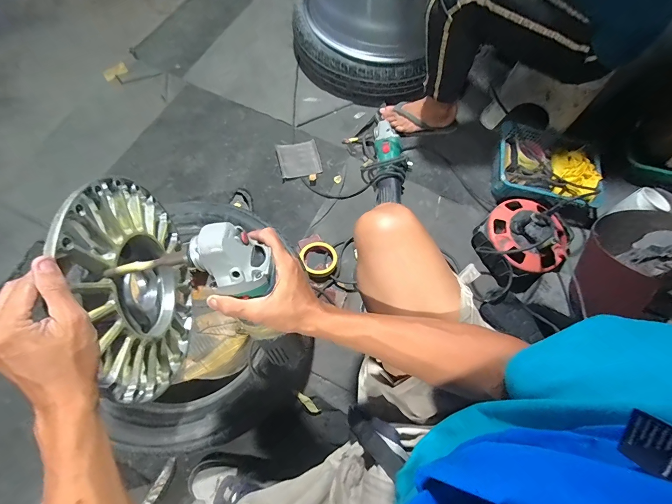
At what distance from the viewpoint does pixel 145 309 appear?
474 millimetres

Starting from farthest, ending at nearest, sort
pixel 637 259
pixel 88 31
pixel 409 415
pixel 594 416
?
pixel 88 31 > pixel 637 259 > pixel 409 415 > pixel 594 416

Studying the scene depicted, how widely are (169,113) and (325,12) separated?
0.552 meters

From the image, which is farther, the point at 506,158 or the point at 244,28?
the point at 244,28

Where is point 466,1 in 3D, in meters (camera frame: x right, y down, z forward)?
(0.251, -0.482, 0.608)

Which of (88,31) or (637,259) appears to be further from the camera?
(88,31)

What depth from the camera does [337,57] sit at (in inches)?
36.91

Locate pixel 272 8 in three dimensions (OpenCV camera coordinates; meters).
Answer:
(-0.240, -0.927, 1.201)

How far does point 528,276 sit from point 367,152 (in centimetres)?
55.8

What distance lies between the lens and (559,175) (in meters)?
0.883

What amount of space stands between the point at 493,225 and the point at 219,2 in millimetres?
1270

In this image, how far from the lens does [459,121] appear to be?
1072 mm

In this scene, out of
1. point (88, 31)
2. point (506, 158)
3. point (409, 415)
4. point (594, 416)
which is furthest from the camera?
point (88, 31)

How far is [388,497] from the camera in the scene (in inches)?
14.03

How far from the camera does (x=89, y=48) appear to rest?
3.569 ft

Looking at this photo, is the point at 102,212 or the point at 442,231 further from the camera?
the point at 442,231

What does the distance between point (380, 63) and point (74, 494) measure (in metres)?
1.054

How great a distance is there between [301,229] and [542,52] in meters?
0.700

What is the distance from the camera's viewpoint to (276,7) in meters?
1.201

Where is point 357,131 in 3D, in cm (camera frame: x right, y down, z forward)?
(6.8, -38.6, 101.0)

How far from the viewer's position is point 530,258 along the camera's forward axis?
766mm

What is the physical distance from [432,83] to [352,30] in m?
0.308

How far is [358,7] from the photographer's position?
0.848 metres
